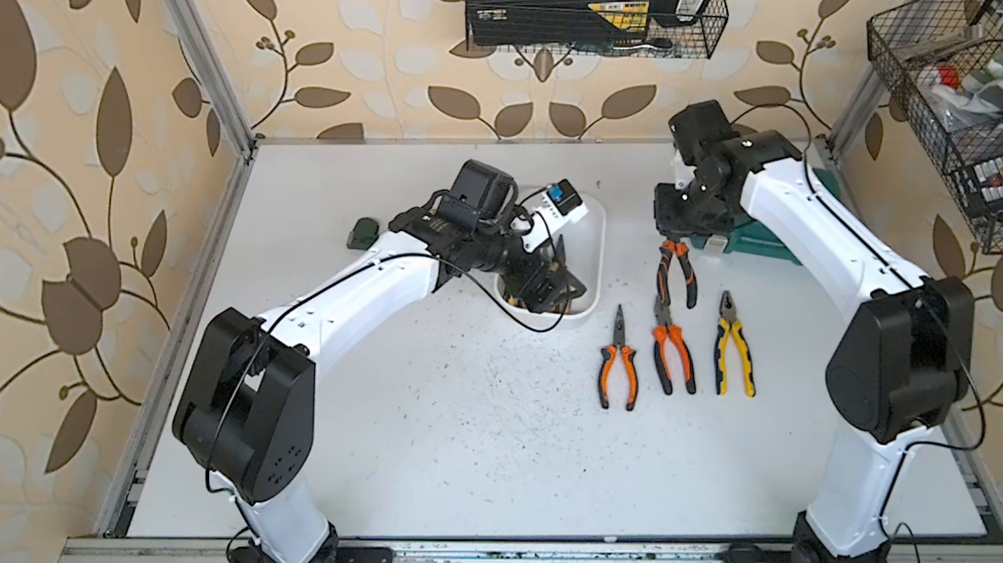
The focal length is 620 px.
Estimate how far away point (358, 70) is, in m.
1.133
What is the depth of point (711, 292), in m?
1.019
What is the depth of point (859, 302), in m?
0.517
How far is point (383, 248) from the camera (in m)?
0.594
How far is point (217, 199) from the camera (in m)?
1.198
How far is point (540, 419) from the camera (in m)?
0.886
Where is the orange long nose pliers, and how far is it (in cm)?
(609, 352), 93.7 cm
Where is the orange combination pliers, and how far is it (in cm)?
(664, 329), 96.2 cm
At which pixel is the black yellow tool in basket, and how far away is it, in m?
(636, 0), 0.825 m
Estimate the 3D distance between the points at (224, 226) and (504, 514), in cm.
72.8
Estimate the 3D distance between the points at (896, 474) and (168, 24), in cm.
115.2
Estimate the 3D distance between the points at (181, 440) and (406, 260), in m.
0.232
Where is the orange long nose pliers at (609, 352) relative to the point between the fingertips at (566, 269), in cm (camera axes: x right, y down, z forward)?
7.5, 13.5, 9.8
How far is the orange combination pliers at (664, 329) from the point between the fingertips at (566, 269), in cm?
23.0
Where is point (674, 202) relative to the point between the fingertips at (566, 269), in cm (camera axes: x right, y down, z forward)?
14.0, -9.0, -1.8
